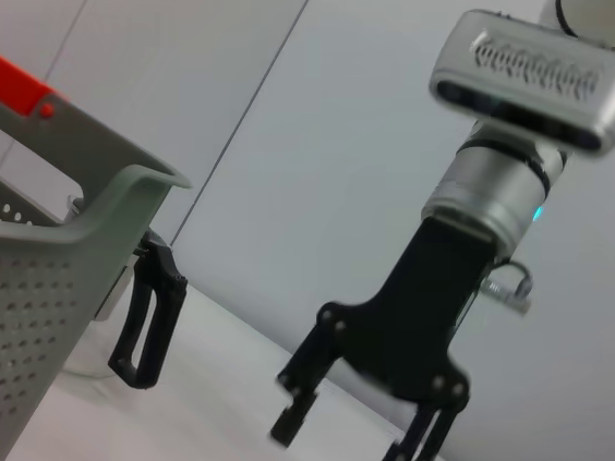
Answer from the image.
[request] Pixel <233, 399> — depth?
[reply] 64.3 centimeters
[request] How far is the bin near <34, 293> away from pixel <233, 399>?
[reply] 38.8 centimeters
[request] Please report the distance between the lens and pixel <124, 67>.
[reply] 65.2 centimeters
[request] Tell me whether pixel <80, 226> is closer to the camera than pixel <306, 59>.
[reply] yes
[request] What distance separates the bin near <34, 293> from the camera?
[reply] 28.2 centimeters
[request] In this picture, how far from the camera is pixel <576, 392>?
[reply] 82.7 centimeters
